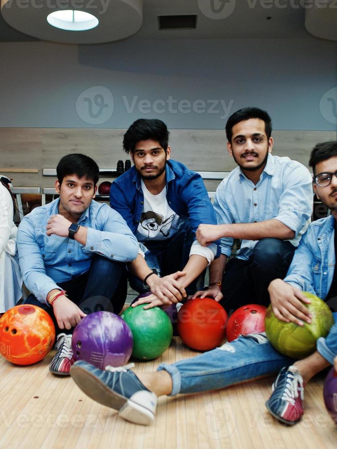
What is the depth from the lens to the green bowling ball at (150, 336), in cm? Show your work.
Edges: (143, 304), (143, 360)
Real size across the view: about 23.5 cm
Apparent size = 360 - 304 = 56 px
Focal length: about 430 px
Depth = focal length * real size / apparent size = 430 * 23.5 / 56 = 180.4 cm
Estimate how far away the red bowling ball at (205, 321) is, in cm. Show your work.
Edges: (202, 298), (202, 351)
Real size across the view: about 24.0 cm
Apparent size = 351 - 298 = 53 px
Depth = focal length * real size / apparent size = 430 * 24.0 / 53 = 194.7 cm
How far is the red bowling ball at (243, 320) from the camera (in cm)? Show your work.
Edges: (226, 327), (265, 315)
Real size across the view: about 17.1 cm
Apparent size = sqrt((265 - 226)^2 + (327 - 315)^2) = 41 px
Depth = focal length * real size / apparent size = 430 * 17.1 / 41 = 179.3 cm
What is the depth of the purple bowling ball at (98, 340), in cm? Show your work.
Edges: (71, 341), (133, 341)
Real size across the view: about 23.3 cm
Apparent size = 133 - 71 = 62 px
Depth = focal length * real size / apparent size = 430 * 23.3 / 62 = 161.6 cm
